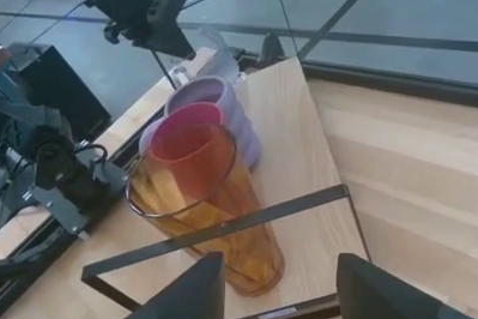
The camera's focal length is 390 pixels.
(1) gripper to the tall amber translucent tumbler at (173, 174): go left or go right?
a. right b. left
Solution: b
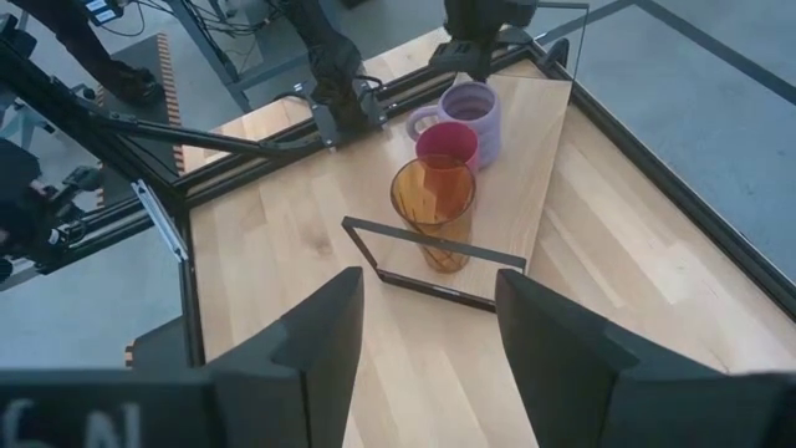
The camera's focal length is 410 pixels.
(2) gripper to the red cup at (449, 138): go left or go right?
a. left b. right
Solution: b
